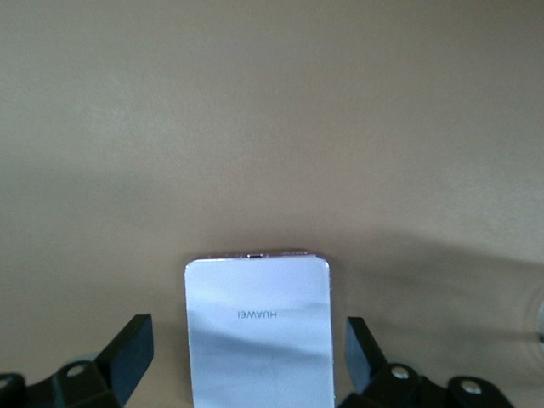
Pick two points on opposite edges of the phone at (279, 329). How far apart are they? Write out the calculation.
Physical size ≈ 7.5 cm
Endpoints: (189, 333), (331, 328)
Apparent size = sqrt((331 - 189)^2 + (333 - 328)^2) = 142 px
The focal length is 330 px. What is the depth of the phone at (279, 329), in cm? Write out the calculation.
Distance = focal length * physical size / apparent size = 330 * 7.5 / 142 = 17.4 cm
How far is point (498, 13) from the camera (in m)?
0.176
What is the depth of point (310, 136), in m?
0.179
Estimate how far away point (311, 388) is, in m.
0.174
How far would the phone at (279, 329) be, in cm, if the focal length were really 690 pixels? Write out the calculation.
Distance = focal length * physical size / apparent size = 690 * 7.5 / 142 = 36.4 cm
